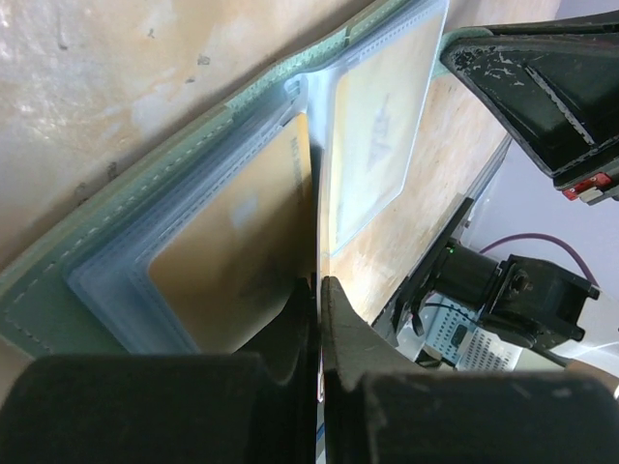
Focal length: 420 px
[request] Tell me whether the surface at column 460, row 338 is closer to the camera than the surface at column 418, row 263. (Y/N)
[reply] N
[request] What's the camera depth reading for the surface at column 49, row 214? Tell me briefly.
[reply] It's about 2.8 inches away.
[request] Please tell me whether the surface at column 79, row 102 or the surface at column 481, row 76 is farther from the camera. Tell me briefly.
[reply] The surface at column 481, row 76 lies farther out.
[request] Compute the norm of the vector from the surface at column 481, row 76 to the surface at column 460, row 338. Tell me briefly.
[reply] Looks like 28.9 inches.
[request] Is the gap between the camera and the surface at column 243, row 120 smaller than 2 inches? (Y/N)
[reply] N
